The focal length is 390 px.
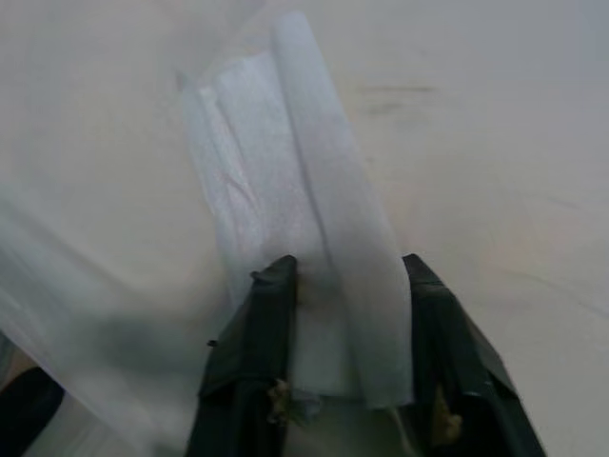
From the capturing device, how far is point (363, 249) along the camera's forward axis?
92 millimetres

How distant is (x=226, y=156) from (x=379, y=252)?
0.052 m

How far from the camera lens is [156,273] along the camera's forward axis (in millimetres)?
112

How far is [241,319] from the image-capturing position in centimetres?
7.4

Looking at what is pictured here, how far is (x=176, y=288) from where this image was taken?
4.37 inches

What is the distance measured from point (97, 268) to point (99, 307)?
1.1 cm

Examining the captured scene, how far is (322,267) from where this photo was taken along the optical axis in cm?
9.7

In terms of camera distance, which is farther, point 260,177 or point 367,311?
point 260,177

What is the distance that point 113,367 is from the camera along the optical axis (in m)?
0.103

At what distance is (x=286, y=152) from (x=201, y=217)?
0.109 feet

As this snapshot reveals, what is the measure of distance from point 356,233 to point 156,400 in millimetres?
68

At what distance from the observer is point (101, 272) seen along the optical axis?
11.0cm

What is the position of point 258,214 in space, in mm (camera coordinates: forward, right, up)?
(107, -13, 2)

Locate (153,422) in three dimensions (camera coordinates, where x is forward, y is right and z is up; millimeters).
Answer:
(100, -39, -51)

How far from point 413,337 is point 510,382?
17mm

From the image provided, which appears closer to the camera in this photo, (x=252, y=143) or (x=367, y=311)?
(x=367, y=311)

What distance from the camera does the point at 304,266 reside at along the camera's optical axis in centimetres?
9.9

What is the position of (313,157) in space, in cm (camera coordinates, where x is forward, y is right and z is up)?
(10.4, 0.2, 1.8)

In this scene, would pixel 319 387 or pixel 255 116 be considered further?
pixel 255 116

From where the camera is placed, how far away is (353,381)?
0.087m
